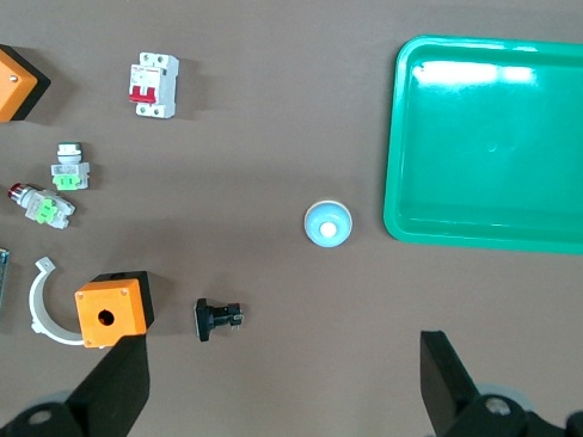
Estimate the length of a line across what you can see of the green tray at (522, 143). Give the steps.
Real size ~ 26.1 cm
Edges: (519, 248), (532, 42)
Size in pixels = sqrt((532 - 519)**2 + (248 - 42)**2) = 206 px
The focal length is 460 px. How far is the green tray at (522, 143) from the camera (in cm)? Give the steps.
Depth = focal length * real size / size in pixels = 460 * 26.1 / 206 = 58.3 cm
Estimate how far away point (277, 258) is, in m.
0.642
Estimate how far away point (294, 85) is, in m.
0.607
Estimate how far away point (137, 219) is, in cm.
64.1
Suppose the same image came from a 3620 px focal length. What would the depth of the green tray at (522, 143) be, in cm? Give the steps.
Depth = focal length * real size / size in pixels = 3620 * 26.1 / 206 = 458.7 cm
